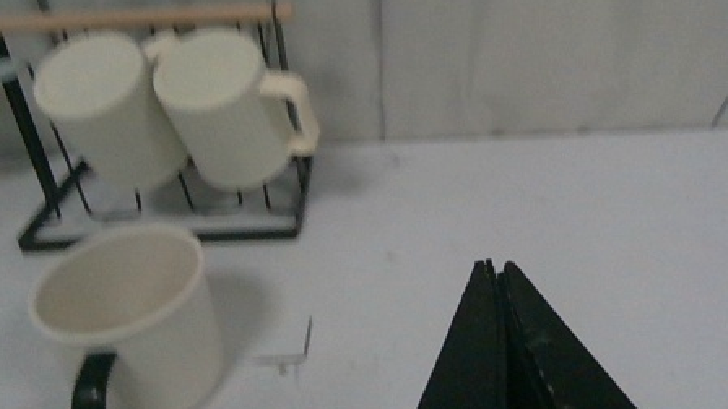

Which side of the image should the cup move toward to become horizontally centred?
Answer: right
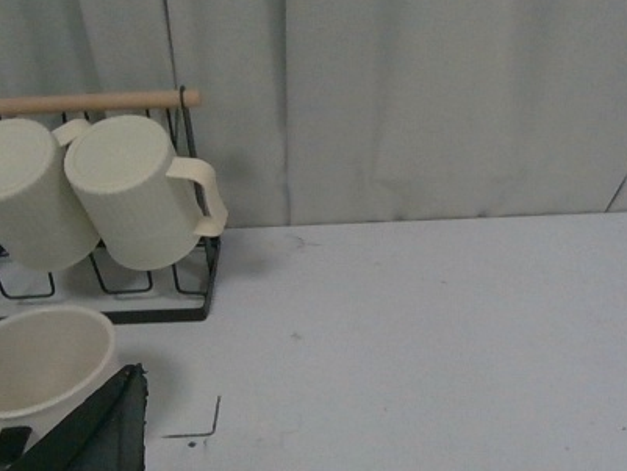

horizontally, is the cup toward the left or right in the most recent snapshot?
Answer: left
